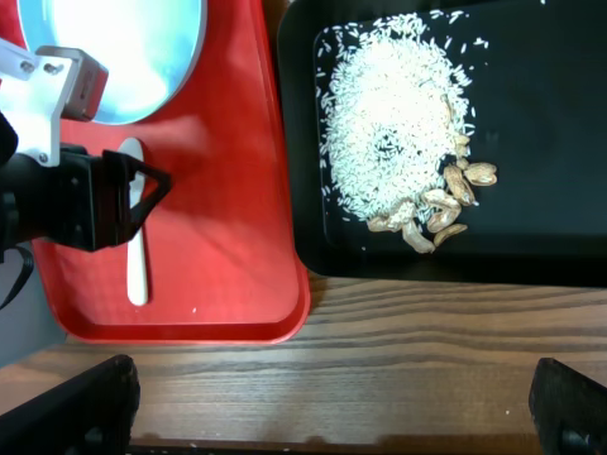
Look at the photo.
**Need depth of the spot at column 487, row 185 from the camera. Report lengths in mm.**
271

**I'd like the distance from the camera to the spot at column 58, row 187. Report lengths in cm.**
26.4

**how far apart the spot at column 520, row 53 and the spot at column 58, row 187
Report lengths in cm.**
30.1

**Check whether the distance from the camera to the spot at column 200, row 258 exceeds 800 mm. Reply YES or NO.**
NO

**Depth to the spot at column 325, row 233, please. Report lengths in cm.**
32.3

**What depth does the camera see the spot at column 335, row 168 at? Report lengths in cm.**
31.0

